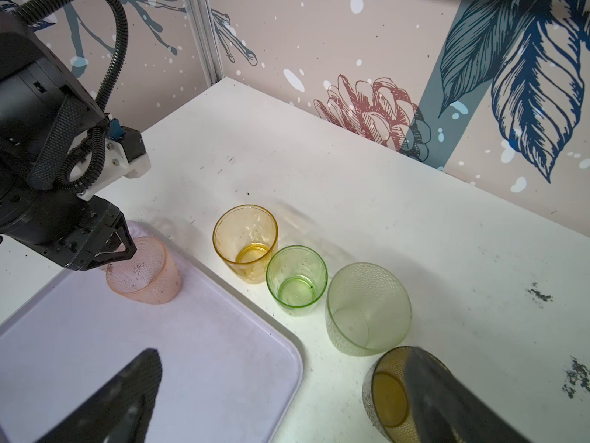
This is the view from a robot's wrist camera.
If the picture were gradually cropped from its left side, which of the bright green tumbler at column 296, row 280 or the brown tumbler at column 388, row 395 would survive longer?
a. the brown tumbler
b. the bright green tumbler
a
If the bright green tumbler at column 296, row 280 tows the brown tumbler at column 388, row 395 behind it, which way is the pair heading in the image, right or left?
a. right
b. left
b
